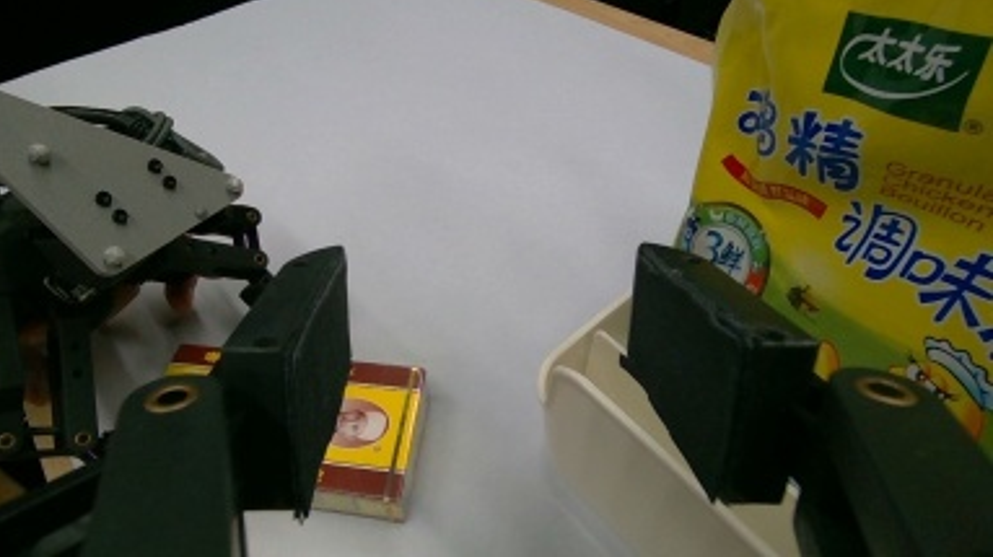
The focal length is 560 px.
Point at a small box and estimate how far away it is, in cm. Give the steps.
Location: (364, 477)
Endpoints: (358, 514), (386, 366)
Span in pixels = √((386 − 358)² + (514 − 366)²) = 151 px
Physical span ≈ 5.9 cm
Distance from the camera = focal length × physical span / span in pixels = 560 × 5.9 / 151 = 21.9 cm
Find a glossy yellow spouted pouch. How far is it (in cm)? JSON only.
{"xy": [838, 216], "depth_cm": 15.2}
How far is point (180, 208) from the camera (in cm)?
18.4
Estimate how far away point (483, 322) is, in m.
0.287
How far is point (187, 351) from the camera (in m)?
0.259
